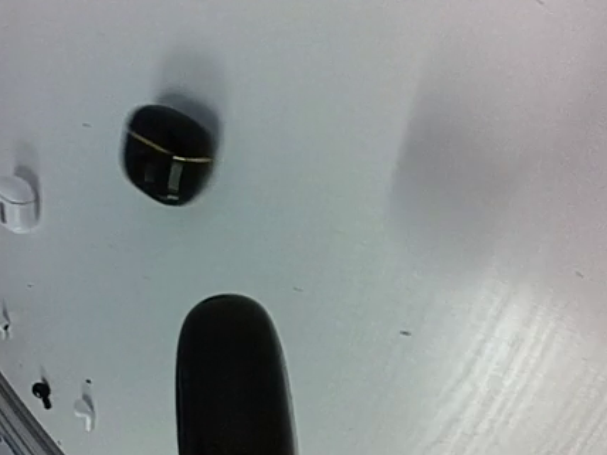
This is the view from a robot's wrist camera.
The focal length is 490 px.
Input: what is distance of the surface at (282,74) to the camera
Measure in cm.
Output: I'd say 20.0 centimetres.
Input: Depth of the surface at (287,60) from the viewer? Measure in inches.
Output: It's roughly 7.8 inches from the lens.
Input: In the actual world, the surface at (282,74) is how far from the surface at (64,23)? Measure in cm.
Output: Somewhere around 19.5 centimetres.
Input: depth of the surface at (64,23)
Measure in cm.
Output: About 29.0 centimetres.
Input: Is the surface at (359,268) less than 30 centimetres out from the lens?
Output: yep
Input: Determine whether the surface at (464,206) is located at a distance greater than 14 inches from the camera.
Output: nope
